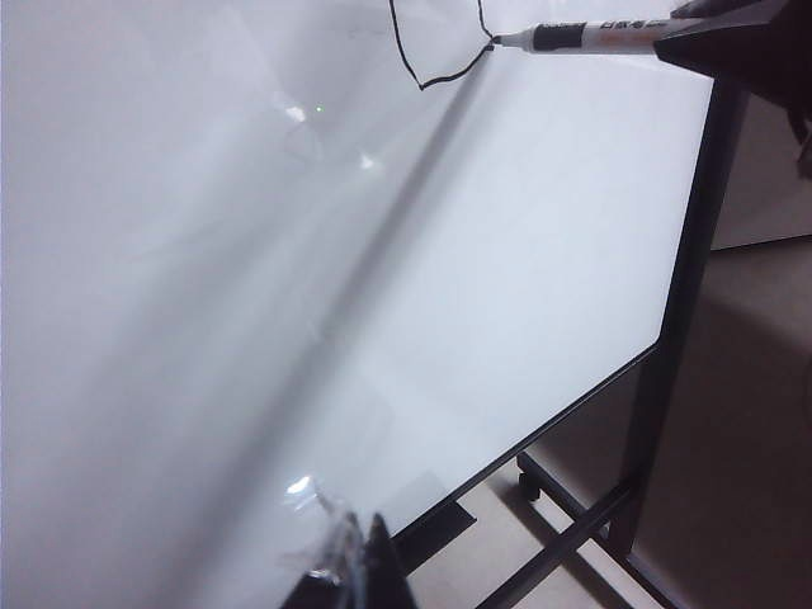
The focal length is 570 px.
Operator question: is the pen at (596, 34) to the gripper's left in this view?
no
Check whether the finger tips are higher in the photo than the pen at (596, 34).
No.
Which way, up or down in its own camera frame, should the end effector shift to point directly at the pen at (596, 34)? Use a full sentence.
As shown by the wrist cam, the gripper reaches the pen at (596, 34) in aim by moving up.
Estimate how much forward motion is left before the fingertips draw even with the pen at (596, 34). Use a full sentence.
The pen at (596, 34) lies ahead of the gripper tips, along the gripper axis, by 23.8 centimeters.
